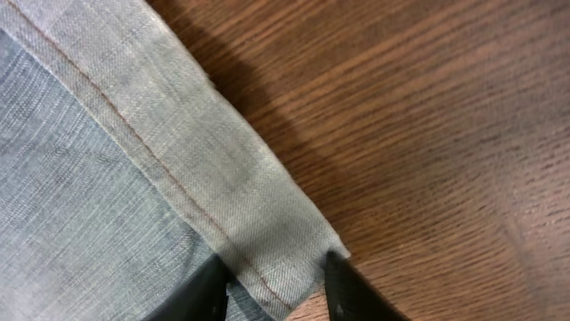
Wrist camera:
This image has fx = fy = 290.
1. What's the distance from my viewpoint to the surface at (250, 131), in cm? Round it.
8 centimetres, roughly.
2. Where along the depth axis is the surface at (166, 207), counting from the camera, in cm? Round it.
The camera is 9 centimetres from the surface at (166, 207).
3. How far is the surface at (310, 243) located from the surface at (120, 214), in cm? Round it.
The distance is about 6 centimetres.
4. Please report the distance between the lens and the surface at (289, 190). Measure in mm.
About 84 millimetres from the camera.
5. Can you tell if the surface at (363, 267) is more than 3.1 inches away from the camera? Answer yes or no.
Yes
